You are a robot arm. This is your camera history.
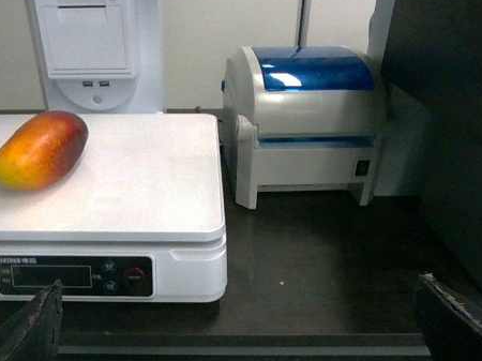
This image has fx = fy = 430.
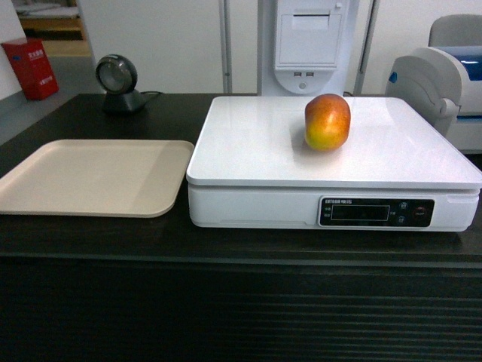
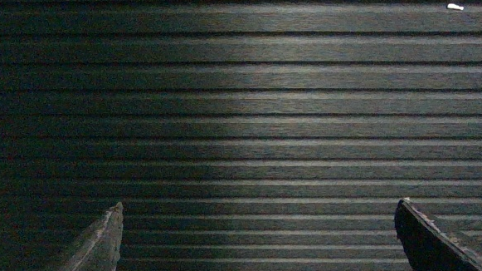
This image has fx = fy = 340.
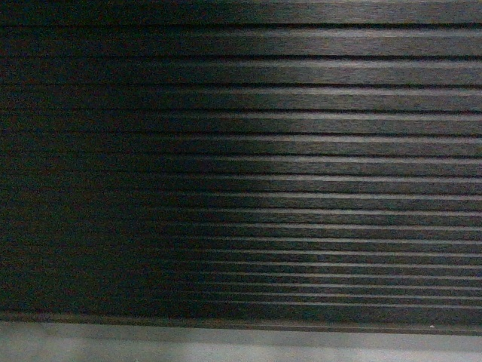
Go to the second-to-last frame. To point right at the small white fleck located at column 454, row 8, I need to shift 15.8 cm to the right and 3.1 cm up.
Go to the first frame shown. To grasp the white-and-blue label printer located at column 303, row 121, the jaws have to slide right.
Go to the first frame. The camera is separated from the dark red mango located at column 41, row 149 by 38.2 cm.
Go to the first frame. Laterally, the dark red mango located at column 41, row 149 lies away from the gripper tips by 14.8 cm to the left.
